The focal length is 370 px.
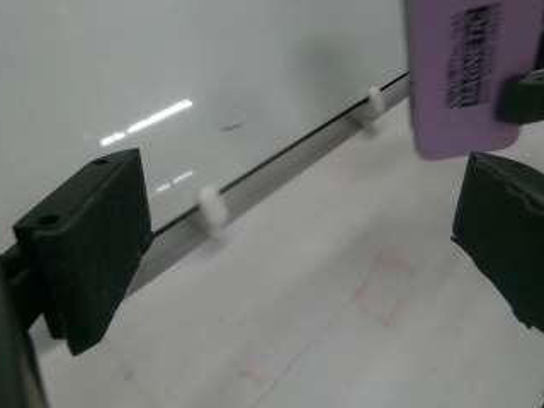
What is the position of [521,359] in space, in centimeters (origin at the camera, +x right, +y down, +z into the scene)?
(14.4, 9.0, 20.7)

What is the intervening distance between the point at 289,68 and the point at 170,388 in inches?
7.53

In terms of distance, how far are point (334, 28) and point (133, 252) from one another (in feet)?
0.741

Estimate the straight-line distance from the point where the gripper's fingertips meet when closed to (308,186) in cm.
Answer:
15.3

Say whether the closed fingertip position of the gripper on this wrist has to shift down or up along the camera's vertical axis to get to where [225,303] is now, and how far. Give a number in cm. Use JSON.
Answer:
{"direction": "down", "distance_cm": 5.8}

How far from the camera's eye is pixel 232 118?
21.0 centimetres

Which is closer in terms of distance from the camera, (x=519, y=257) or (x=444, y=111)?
(x=519, y=257)

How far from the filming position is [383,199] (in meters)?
0.264

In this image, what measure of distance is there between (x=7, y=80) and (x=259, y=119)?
0.123 metres

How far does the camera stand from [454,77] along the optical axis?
0.162 metres

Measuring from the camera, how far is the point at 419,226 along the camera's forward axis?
0.255m

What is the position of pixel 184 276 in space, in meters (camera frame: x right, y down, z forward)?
(-0.048, 0.040, 0.203)

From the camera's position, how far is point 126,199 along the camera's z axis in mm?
90

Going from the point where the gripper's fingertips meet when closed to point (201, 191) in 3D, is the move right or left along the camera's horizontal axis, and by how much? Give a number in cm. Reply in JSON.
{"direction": "left", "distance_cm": 4.5}

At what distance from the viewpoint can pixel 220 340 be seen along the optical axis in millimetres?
186

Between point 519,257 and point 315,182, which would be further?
point 315,182

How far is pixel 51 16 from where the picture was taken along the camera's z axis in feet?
0.494

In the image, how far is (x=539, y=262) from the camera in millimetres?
64

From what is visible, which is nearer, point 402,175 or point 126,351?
point 126,351

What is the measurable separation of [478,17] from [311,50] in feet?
0.375

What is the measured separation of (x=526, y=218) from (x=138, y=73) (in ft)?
0.546

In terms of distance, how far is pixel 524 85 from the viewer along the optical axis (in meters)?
0.161

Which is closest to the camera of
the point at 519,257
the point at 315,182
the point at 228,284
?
the point at 519,257

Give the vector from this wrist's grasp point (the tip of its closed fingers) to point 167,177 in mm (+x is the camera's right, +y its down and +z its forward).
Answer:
(-60, -9, 81)

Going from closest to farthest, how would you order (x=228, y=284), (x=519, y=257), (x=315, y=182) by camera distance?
(x=519, y=257), (x=228, y=284), (x=315, y=182)

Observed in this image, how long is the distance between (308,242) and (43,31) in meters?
0.169

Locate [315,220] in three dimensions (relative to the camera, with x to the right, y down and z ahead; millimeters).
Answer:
(29, 11, 242)
